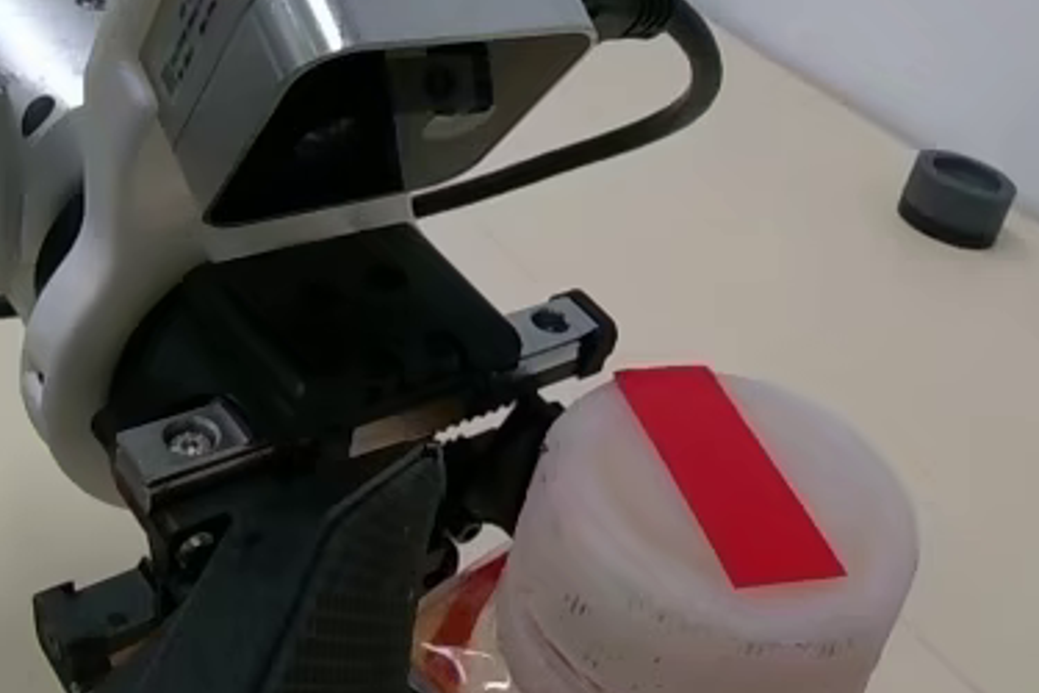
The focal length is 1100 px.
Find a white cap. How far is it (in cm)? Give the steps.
Pixel: (691, 683)
Opposite edges: (519, 521), (882, 649)
Size in the image = √((882 - 519)² + (649 - 521)²) = 385 px
Real size ≈ 3.8 cm
Distance = focal length × real size / size in the image = 1100 × 3.8 / 385 = 10.9 cm
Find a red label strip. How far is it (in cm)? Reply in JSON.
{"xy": [766, 539], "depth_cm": 10.5}
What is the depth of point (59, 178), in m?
0.179
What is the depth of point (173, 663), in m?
0.064
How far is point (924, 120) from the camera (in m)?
0.786
